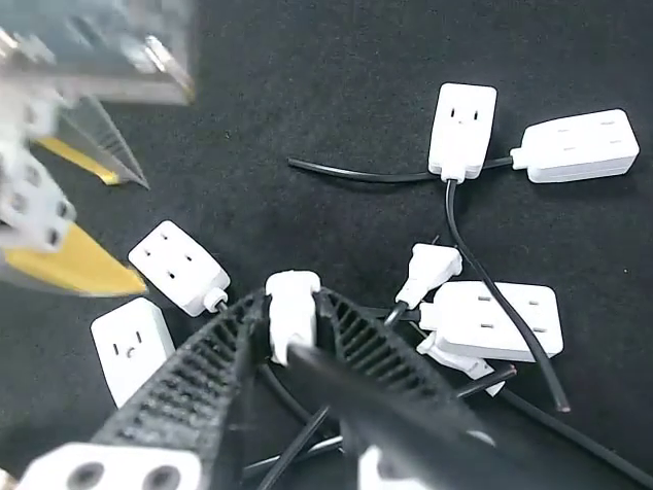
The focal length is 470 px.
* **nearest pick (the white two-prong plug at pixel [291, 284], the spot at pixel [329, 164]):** the white two-prong plug at pixel [291, 284]
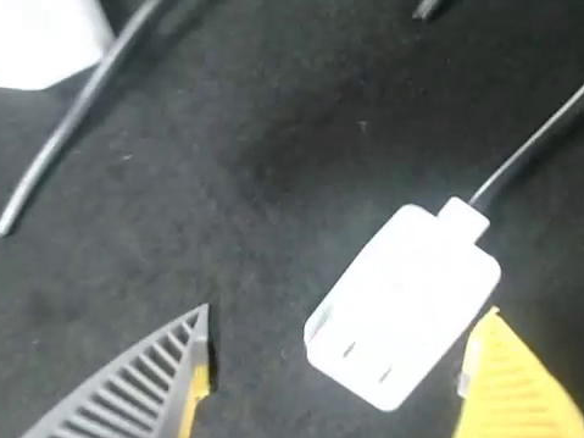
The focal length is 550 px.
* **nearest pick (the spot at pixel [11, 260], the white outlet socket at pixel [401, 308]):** the white outlet socket at pixel [401, 308]
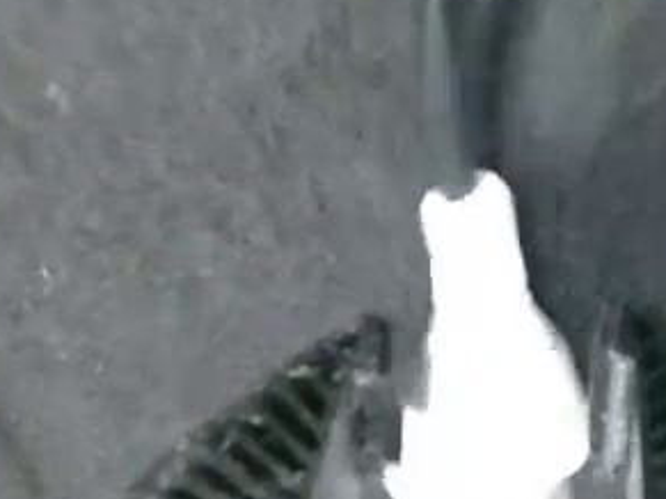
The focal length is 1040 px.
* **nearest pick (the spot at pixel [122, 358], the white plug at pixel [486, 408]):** the white plug at pixel [486, 408]
